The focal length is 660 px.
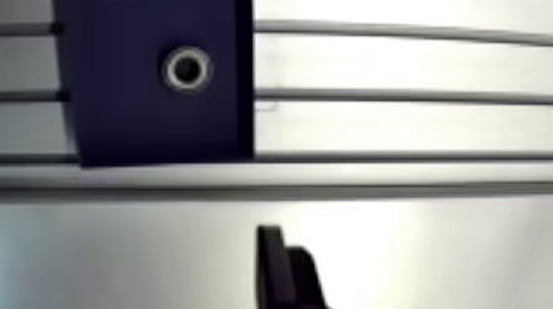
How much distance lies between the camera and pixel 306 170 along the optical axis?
1.675 ft

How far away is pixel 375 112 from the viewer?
0.500 metres

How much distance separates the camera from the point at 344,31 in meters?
0.478

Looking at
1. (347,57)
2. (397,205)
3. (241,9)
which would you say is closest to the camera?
(241,9)

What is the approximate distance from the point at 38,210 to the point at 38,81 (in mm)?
100

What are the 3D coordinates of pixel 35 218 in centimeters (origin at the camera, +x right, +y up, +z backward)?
(-18.5, -5.0, -48.1)

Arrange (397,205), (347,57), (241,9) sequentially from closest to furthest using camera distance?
(241,9), (347,57), (397,205)

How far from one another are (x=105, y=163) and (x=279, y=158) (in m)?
0.133

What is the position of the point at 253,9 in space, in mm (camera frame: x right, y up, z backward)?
(-15, 96, -430)

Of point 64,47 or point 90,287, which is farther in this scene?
point 90,287

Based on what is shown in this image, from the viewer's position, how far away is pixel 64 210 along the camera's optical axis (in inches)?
19.02

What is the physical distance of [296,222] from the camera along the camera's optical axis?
20.23 inches

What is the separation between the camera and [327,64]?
0.481 metres

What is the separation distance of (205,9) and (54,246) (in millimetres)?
218

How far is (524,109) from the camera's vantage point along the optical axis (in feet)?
1.700

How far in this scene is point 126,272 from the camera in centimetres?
51.1

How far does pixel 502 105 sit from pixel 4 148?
1.291 ft

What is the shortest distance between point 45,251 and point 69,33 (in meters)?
0.176

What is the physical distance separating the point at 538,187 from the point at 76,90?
1.274 feet

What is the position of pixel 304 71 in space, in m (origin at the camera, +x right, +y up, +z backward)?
(0.021, 0.061, -0.481)

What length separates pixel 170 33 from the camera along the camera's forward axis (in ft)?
1.474

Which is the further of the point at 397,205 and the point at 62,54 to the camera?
the point at 397,205

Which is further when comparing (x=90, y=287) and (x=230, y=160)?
(x=90, y=287)
